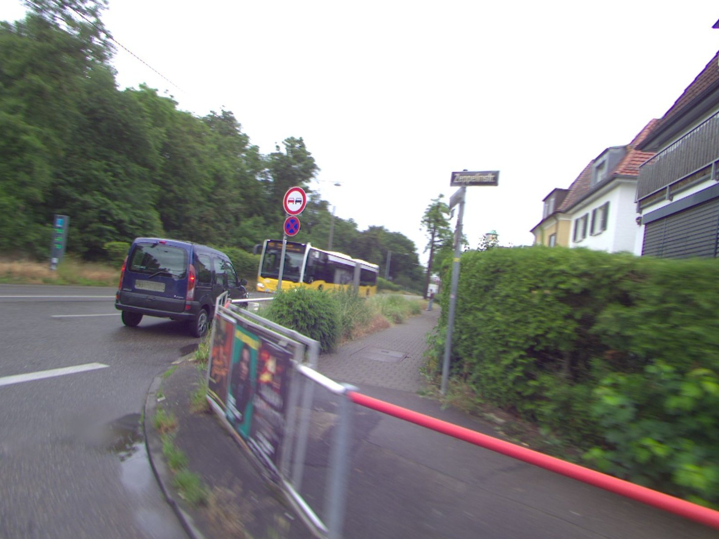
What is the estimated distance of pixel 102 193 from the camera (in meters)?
24.8

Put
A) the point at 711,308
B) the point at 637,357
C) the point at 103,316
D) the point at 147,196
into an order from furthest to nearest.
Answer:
the point at 147,196 → the point at 103,316 → the point at 637,357 → the point at 711,308

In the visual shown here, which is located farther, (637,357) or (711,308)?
(637,357)

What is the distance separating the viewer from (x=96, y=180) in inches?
948

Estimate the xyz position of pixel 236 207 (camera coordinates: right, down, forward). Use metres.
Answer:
(-11.01, -5.29, 39.36)

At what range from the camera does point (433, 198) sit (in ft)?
115

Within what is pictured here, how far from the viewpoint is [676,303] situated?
3593 millimetres

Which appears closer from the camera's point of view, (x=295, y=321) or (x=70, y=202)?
(x=295, y=321)

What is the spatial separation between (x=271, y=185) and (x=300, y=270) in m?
36.9

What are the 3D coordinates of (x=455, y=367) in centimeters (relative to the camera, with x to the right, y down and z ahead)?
(139, 137, 643)

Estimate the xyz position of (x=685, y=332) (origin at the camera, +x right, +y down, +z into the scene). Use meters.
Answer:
(2.53, 0.47, 3.49)

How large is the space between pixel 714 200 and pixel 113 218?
84.7 feet

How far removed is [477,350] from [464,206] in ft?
6.06

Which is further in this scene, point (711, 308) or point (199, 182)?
point (199, 182)

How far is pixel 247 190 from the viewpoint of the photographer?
44874mm

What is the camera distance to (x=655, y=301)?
370cm

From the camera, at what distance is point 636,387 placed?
12.3 ft

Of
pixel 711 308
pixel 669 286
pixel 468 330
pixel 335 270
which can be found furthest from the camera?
pixel 335 270

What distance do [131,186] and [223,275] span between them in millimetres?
20519

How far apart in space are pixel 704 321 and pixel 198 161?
40654mm

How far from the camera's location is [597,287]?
14.1ft

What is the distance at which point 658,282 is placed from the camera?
373cm

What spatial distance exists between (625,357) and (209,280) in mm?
7449
